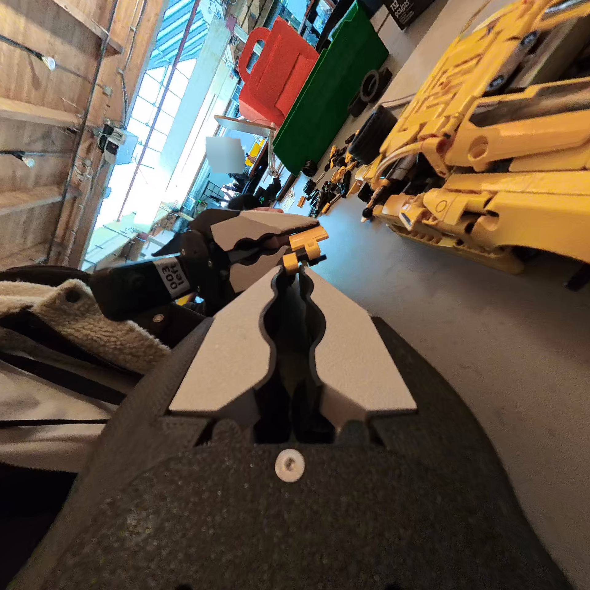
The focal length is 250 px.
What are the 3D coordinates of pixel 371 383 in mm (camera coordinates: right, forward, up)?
(22, 70, -25)

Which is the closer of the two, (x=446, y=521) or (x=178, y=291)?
(x=446, y=521)

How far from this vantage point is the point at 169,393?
0.068 m

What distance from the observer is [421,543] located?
4.0cm

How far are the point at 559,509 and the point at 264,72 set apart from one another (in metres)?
1.231

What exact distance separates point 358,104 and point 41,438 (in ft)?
2.062

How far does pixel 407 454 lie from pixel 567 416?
0.082 metres

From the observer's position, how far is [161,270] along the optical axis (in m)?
0.234

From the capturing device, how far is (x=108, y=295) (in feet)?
0.620

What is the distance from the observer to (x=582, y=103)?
7.6cm

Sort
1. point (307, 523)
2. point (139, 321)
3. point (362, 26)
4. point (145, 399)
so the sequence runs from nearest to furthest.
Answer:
point (307, 523) → point (145, 399) → point (139, 321) → point (362, 26)

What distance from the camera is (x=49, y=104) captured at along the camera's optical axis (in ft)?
10.927

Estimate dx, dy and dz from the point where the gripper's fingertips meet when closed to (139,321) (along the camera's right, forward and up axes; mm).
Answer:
(-219, 198, -53)

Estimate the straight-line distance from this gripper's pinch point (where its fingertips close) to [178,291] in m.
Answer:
0.150

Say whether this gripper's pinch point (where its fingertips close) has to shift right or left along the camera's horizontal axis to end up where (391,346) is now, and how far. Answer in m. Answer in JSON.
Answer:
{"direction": "right", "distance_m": 0.033}

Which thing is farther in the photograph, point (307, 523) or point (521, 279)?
point (521, 279)

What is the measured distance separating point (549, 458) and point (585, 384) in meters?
0.029

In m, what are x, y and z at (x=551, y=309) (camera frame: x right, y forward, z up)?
(0.110, 0.106, -0.006)

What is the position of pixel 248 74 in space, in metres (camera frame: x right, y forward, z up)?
(-0.171, 0.917, 0.816)

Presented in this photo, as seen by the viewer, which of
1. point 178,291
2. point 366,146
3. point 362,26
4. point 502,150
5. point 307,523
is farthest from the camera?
point 362,26

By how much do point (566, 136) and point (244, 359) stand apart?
0.407 feet

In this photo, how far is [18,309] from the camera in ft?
0.892

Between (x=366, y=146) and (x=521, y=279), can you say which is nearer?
(x=521, y=279)

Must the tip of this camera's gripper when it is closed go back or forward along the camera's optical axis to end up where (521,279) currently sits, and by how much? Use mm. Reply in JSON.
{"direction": "back", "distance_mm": 31}

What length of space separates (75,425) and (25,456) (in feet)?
0.126

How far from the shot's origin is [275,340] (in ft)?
0.926

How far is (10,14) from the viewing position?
2.466m
